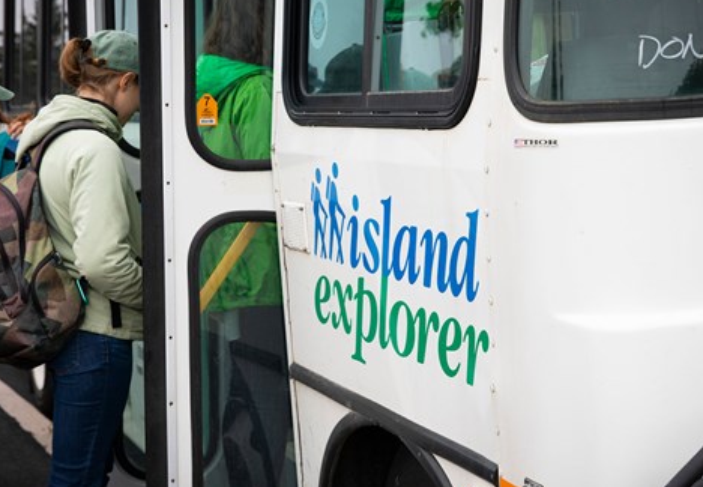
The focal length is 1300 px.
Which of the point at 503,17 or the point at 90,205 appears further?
the point at 90,205

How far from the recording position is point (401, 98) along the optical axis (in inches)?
115

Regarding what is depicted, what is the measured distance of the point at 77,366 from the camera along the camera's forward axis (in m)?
3.83

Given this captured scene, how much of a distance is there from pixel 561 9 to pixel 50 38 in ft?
17.0

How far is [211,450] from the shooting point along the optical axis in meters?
3.86

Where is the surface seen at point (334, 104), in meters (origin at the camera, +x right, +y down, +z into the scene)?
(-0.04, -0.35, 3.24)

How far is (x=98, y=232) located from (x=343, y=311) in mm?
847

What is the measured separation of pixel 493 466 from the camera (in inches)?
102

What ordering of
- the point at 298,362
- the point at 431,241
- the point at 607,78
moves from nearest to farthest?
the point at 607,78 → the point at 431,241 → the point at 298,362

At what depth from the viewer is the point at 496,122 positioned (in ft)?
8.14

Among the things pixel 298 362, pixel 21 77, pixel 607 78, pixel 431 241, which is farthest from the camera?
pixel 21 77

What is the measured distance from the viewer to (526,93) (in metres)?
2.41

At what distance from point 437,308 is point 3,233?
5.14 ft

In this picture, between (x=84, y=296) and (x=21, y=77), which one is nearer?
(x=84, y=296)

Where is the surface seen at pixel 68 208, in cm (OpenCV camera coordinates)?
(-83, -10, 379)

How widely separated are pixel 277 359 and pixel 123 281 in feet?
1.65

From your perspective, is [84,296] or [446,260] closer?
[446,260]

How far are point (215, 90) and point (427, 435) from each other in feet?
4.50

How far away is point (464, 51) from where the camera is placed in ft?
8.52

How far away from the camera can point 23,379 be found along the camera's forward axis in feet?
28.7

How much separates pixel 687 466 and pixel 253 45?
2.01 metres

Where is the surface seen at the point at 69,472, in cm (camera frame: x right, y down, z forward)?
(-84, 68, 387)

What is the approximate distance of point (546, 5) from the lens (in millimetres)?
2413
